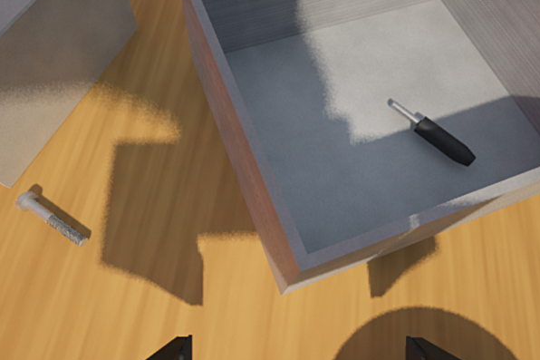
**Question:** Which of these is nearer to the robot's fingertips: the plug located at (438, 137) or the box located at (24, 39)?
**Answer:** The plug

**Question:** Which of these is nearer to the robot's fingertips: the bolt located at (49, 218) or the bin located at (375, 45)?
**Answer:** The bolt

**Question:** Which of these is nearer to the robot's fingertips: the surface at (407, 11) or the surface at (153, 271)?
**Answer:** The surface at (153, 271)

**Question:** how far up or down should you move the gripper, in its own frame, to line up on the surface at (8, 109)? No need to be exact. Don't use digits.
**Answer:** Up by nine centimetres

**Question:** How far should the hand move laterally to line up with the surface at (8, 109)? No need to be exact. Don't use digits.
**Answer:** Left by twelve centimetres

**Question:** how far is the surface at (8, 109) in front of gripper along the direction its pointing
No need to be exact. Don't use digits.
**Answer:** Four centimetres

